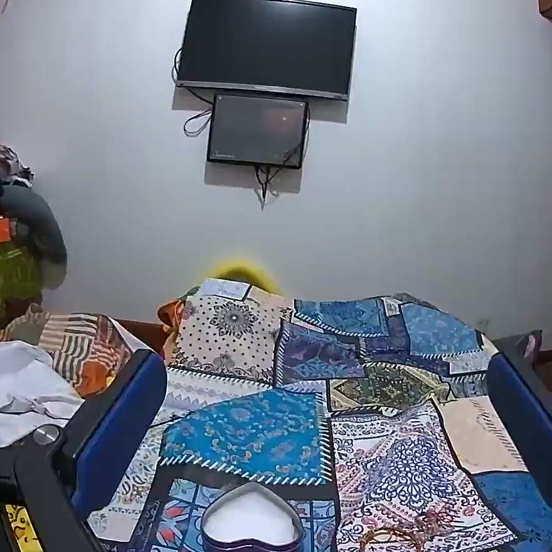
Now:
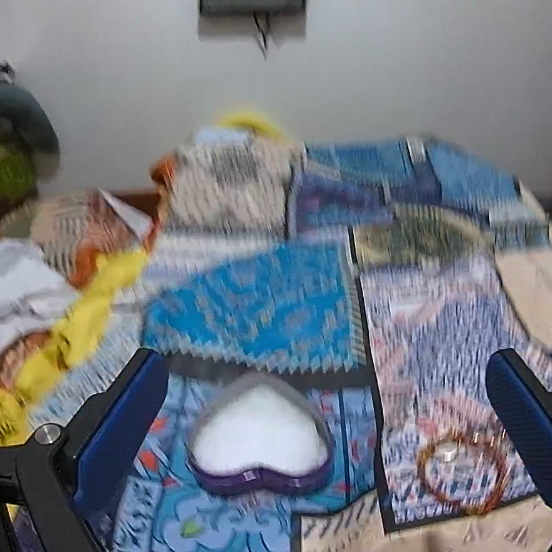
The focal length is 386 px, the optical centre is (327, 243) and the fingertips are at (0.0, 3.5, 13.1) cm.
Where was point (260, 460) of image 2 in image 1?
[251, 537]
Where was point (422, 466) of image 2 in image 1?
[363, 545]
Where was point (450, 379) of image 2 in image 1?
[389, 492]
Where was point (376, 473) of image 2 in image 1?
[331, 548]
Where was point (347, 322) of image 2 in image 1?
[319, 453]
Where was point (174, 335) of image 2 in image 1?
[189, 454]
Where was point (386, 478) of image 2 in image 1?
[337, 551]
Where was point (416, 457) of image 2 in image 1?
[359, 540]
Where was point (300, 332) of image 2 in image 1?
[283, 459]
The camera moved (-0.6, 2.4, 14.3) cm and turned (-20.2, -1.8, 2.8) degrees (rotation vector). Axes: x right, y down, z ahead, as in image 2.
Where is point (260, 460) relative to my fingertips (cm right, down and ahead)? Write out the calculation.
In image 1: (251, 537)
Lens distortion: too large to triangulate
Estimated depth ≈ 23.0 cm
Right of the camera ≈ -4.5 cm
Down from the camera ≈ 14.7 cm
From the fingertips = (right, down, depth) - fingertips = (-4.5, 14.7, 23.0) - (0.0, 3.5, 13.1) = (-4.5, 11.2, 9.9) cm
Would closing now pinch that exact spot? no
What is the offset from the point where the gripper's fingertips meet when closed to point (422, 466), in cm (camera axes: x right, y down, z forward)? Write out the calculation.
In image 1: (363, 545)
Lens distortion: too large to triangulate
Estimated depth ≈ 21.2 cm
Right of the camera ≈ 6.1 cm
Down from the camera ≈ 14.3 cm
From the fingertips = (right, down, depth) - fingertips = (6.1, 14.3, 21.2) - (0.0, 3.5, 13.1) = (6.1, 10.8, 8.1) cm
Would closing now pinch that exact spot? no
